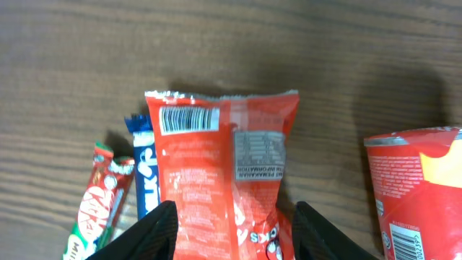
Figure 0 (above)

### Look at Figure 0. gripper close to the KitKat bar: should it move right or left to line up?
left

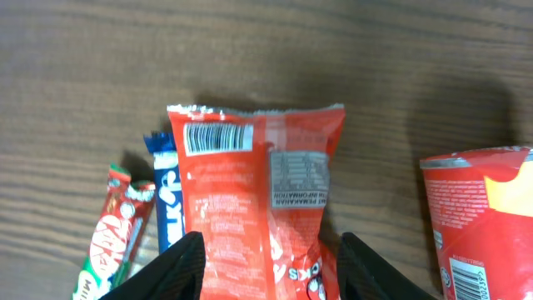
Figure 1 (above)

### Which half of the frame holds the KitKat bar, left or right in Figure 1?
left

